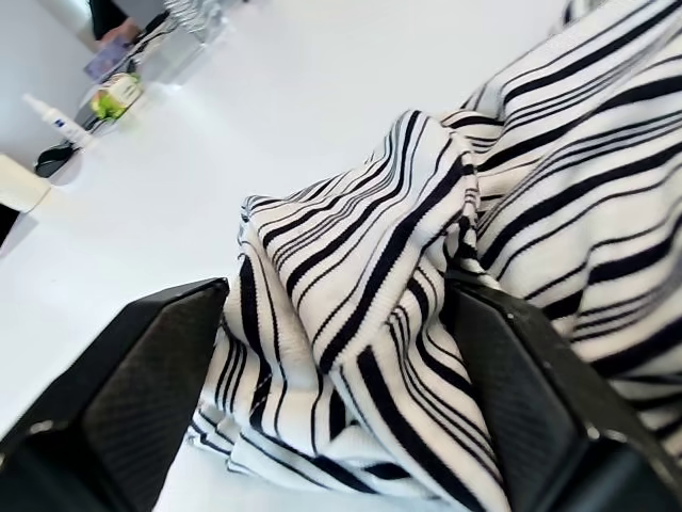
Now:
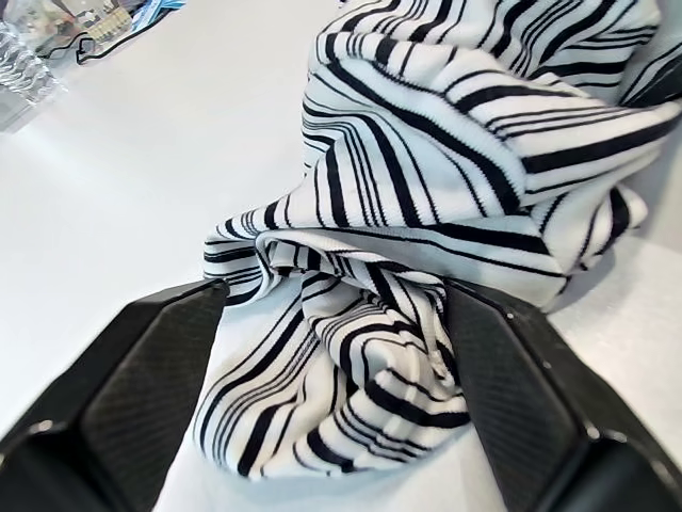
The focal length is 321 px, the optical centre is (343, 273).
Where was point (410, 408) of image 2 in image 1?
moved
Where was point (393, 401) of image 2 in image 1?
moved
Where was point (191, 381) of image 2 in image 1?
on the gripper
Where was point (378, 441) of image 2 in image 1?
moved
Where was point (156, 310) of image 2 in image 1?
on the gripper
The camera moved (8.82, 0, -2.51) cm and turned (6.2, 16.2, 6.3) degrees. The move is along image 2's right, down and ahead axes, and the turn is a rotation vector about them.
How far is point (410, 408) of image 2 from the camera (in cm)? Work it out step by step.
Same point in image 1: it moved, so can't triangulate
Estimated depth ≈ 7.8 cm
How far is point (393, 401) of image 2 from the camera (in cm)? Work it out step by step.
Same point in image 1: it moved, so can't triangulate
Estimated depth ≈ 7.6 cm
